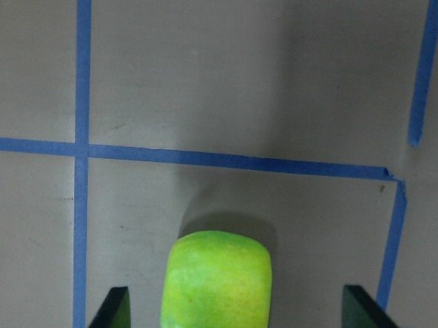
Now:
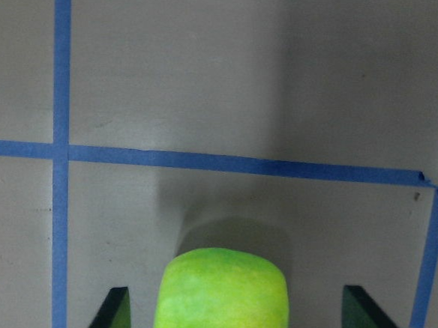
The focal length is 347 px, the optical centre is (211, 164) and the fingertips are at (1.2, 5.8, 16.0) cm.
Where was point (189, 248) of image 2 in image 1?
[191, 231]
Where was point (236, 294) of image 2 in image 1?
[229, 266]
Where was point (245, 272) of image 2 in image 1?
[237, 249]
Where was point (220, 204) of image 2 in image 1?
[216, 196]
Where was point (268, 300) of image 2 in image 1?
[255, 270]
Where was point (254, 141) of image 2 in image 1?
[247, 141]
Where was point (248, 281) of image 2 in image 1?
[239, 256]
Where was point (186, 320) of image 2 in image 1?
[190, 286]
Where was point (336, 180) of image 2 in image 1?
[314, 174]
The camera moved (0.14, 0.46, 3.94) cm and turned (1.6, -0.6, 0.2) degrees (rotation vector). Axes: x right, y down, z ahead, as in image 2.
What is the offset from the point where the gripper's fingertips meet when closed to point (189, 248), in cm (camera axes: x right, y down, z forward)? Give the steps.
Match in image 1: (191, 231)
Lens distortion: small
Corrected for the turn = (191, 231) rotated by (-1.6, 0.6, -0.2) degrees = (195, 241)
Parallax in y = 241 - 248 = -7 px, too small to triangulate
Estimated depth ≈ 22.4 cm
Right of the camera = (x - centre x) · depth / focal length = (189 - 211) · 22.4 / 347 = -1.4 cm
Down from the camera = (y - centre y) · depth / focal length = (248 - 164) · 22.4 / 347 = 5.4 cm
Offset = (right, down, depth) - fingertips = (-1.4, 5.4, 22.4) - (1.2, 5.8, 16.0) = (-2.6, -0.4, 6.4) cm
Between the fingers? no
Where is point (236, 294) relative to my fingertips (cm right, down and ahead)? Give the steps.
Match in image 1: (229, 266)
Lens distortion: small
Corrected for the turn = (229, 266) rotated by (-1.6, 0.6, -0.2) degrees = (233, 277)
Parallax in y = 277 - 294 = -17 px
Pixels from centre = 277 - 164 = 113 px
Depth = (focal length · move down - pixels from centre · move ahead) / parallax = (347 · 0.46 - 113 · 3.94) / (-17) = (159.62 - 445.22) / (-17) = -285.6 / (-17) = 16.8 cm
Right of the camera = (x - centre x) · depth / focal length = (236 - 211) · 16.8 / 347 = 1.2 cm
Down from the camera = (y - centre y) · depth / focal length = (294 - 164) · 16.8 / 347 = 6.3 cm
Offset = (right, down, depth) - fingertips = (1.2, 6.3, 16.8) - (1.2, 5.8, 16.0) = (0.0, 0.5, 0.8) cm
Between the fingers? maybe
